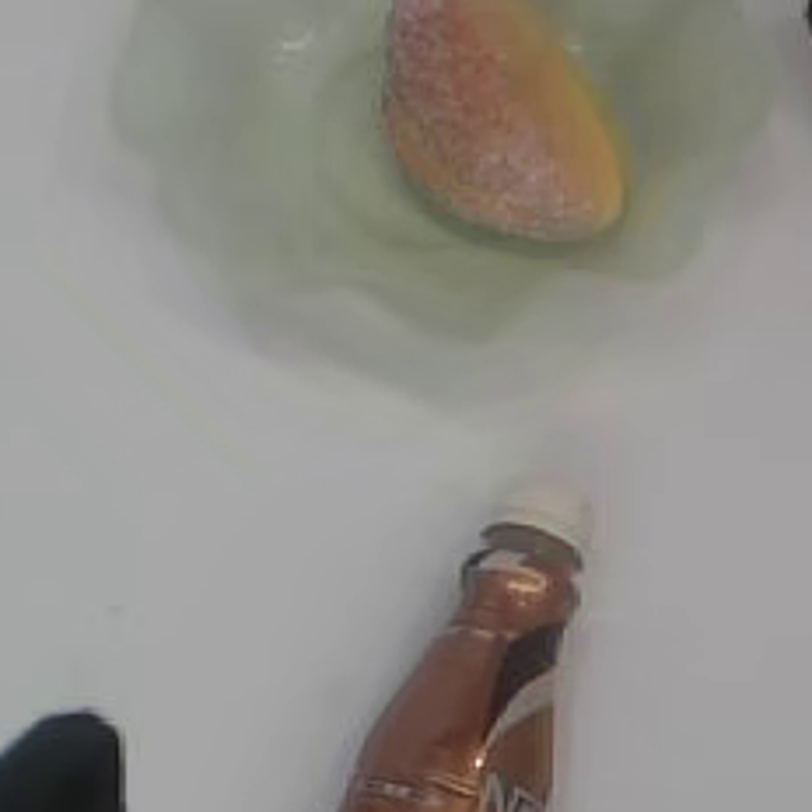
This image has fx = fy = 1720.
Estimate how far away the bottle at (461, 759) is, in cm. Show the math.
Actual size ≈ 5.3 cm
Edge pixels: (372, 730), (548, 788)
Size in the image = sqrt((548 - 372)^2 + (788 - 730)^2) = 185 px
Distance from the camera = focal length * actual size / size in the image = 1720 * 5.3 / 185 = 49.3 cm
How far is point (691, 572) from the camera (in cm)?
56.6
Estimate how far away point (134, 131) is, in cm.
56.9
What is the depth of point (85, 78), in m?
0.635
